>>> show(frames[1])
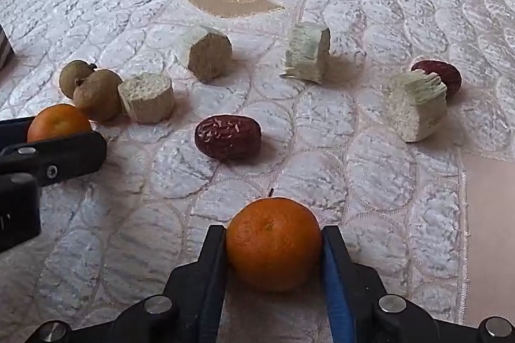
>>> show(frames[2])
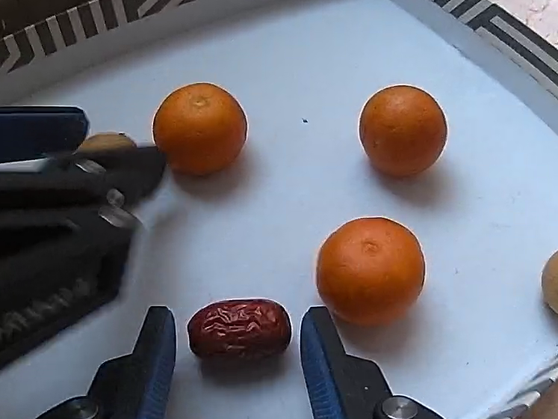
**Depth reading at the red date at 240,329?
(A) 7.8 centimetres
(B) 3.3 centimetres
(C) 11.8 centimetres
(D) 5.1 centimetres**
(C)

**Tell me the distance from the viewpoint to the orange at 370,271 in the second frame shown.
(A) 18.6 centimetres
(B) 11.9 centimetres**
(B)

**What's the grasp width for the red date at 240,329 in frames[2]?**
1.6 centimetres

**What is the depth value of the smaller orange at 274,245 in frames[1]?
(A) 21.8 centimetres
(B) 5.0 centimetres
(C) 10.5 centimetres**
(C)

